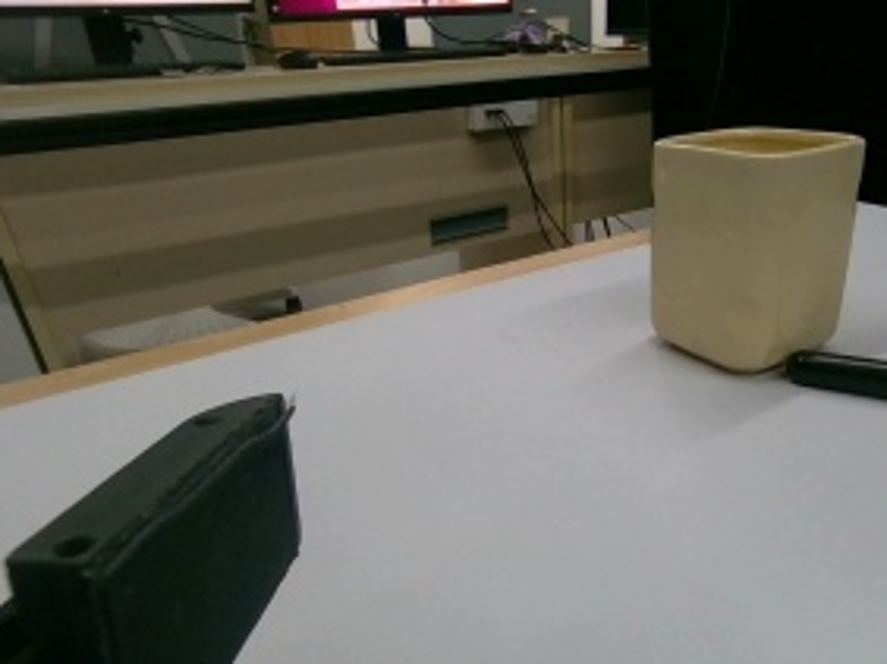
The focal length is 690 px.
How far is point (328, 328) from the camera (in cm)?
43.5
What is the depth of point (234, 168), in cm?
130.0
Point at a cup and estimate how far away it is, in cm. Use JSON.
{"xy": [756, 187], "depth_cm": 30.0}
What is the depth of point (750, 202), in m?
0.305
